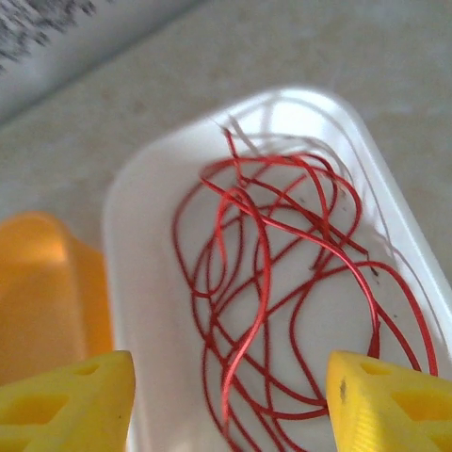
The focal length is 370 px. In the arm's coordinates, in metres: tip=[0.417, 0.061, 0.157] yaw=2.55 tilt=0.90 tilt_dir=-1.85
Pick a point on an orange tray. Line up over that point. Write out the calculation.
Orange tray: at (17, 305)
Going straight down, the gripper lands at: (317, 375)
Offset right in the picture ≈ -0.244 m
Offset up in the picture ≈ 0.058 m
Picture right, in the arm's axes = (cos(yaw), sin(yaw)) = (cos(2.55), sin(2.55)) = (-0.830, 0.558)
Picture up, in the arm's axes = (-sin(yaw), cos(yaw)) = (-0.558, -0.830)
Move = offset right × picture right + offset up × picture up = -0.244 × (-0.830, 0.558) + 0.058 × (-0.558, -0.830) = (0.170, -0.184) m
New position = tip + move = (0.417, 0.061) + (0.170, -0.184) = (0.587, -0.123) m
Distance to move = √(0.170² + (-0.184)²) = 0.251 m
Already lined up (within 0.02 m)? 0.251 ≥ 0.02, so no
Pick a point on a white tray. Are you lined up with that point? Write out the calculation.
White tray: at (153, 324)
Going straight down, the gripper lands at: (317, 375)
Offset right in the picture ≈ -0.091 m
Offset up in the picture ≈ 0.030 m
Picture right, in the arm's axes = (cos(yaw), sin(yaw)) = (cos(2.55), sin(2.55)) = (-0.830, 0.558)
Picture up, in the arm's axes = (-sin(yaw), cos(yaw)) = (-0.558, -0.830)
Move = offset right × picture right + offset up × picture up = -0.091 × (-0.830, 0.558) + 0.030 × (-0.558, -0.830) = (0.059, -0.076) m
New position = tip + move = (0.417, 0.061) + (0.059, -0.076) = (0.476, -0.015) m
Distance to move = √(0.059² + (-0.076)²) = 0.096 m
Lined up (within 0.02 m)? 0.096 ≥ 0.02, so no
